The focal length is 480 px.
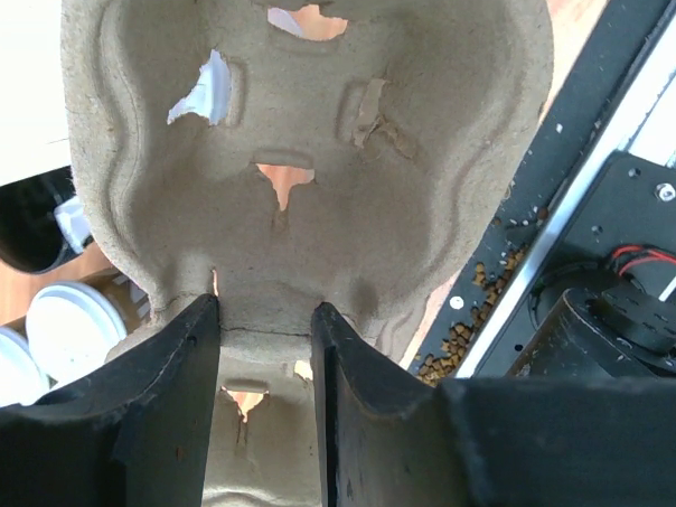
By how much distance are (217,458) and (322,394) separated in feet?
0.327

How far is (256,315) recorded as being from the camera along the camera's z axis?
141mm

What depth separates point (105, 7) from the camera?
0.089 meters

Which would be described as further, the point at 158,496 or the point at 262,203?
the point at 262,203

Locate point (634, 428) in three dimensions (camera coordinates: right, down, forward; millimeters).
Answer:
(20, 12, 35)

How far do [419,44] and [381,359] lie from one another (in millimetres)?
76

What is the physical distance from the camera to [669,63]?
30.3 cm

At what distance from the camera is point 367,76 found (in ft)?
0.434

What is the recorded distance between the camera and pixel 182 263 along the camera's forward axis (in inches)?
5.28

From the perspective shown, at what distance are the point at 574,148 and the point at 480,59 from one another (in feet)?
0.862

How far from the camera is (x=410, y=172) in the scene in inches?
5.13

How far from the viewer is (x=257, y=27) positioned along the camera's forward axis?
0.122 meters

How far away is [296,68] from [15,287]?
0.511 meters

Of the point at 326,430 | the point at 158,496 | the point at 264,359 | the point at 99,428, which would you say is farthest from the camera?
the point at 264,359

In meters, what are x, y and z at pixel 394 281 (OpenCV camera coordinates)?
(0.015, 0.008, 0.135)

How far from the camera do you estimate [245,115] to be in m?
0.138

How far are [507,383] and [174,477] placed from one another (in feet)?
0.263

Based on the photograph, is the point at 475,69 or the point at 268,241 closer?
the point at 475,69

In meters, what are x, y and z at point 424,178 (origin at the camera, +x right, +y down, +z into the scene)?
(0.022, -0.019, 0.125)

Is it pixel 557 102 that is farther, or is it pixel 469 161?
pixel 557 102

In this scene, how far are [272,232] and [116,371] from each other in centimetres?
7.1

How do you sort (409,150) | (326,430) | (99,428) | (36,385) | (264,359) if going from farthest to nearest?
(36,385) > (264,359) > (409,150) > (326,430) > (99,428)

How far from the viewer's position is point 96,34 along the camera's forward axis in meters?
0.091
